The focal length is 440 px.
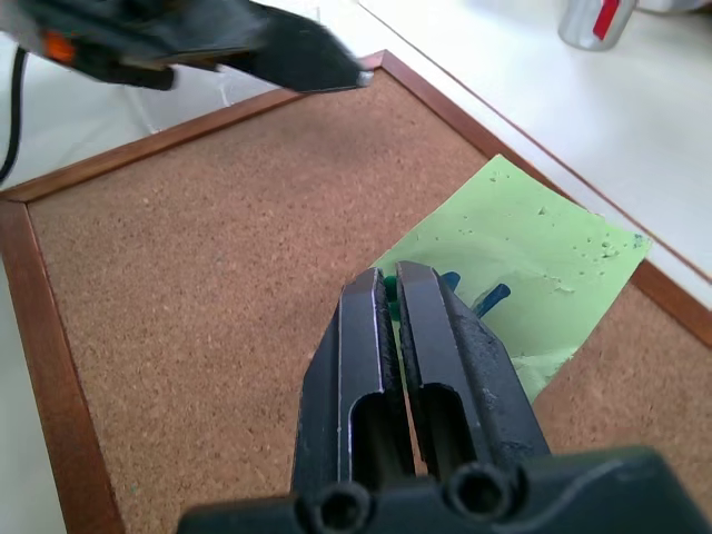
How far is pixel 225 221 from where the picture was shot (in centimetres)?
25.6

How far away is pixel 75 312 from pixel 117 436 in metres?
0.073

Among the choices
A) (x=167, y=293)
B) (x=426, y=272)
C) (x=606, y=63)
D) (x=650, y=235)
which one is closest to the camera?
(x=426, y=272)

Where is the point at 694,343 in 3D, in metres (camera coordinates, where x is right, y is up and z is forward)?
(0.172, -0.038, 0.216)

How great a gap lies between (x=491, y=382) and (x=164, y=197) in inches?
9.85

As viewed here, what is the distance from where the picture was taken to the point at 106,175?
0.278m

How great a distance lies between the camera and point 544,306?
0.112 meters

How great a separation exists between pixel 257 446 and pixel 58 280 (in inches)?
5.74

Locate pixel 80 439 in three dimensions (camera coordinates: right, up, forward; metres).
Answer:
(-0.120, -0.076, 0.191)

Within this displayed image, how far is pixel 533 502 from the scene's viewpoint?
0.151 ft

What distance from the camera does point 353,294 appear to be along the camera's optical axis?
3.58 inches

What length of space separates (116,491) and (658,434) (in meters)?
0.234

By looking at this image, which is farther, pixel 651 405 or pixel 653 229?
pixel 653 229

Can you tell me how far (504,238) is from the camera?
0.127m

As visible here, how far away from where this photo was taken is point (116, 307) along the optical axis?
0.227 metres

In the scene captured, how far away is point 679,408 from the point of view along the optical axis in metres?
0.198

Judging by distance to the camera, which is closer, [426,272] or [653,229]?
[426,272]

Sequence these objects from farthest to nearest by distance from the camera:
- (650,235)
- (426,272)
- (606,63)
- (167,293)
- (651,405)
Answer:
(606,63) > (650,235) > (167,293) > (651,405) > (426,272)

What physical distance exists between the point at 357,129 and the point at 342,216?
7.9 cm

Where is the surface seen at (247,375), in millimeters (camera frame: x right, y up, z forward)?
(-48, -51, 204)

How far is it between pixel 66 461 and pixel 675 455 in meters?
0.263

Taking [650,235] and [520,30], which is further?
[520,30]

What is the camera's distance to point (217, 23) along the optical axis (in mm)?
135
